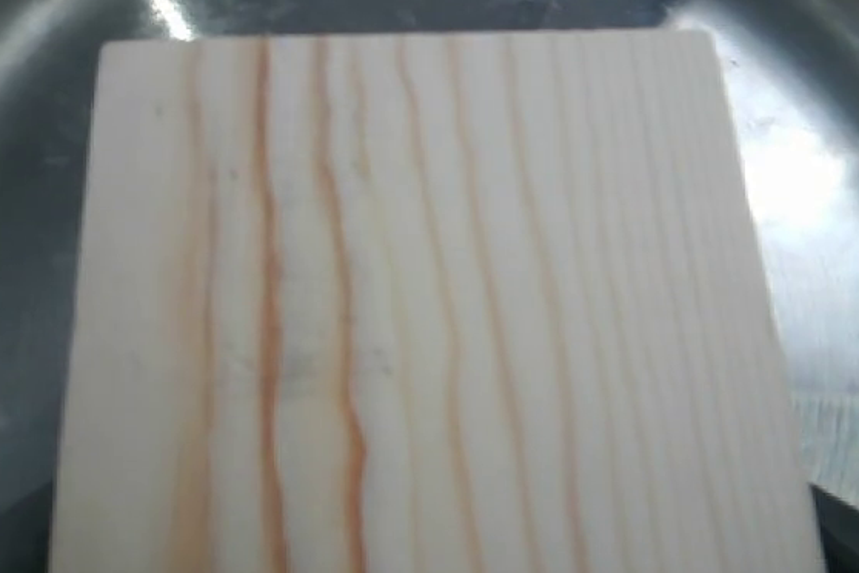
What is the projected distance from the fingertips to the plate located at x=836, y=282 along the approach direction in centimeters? 5.2 centimeters.
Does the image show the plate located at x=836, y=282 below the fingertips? No.
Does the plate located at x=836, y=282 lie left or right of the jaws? Right.
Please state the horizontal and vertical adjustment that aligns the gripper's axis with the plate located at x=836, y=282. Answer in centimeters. 8.6 centimeters right, 2.1 centimeters up.
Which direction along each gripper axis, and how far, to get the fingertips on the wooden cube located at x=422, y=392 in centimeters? 0.1 centimeters left, 3.6 centimeters up, 2.9 centimeters back.
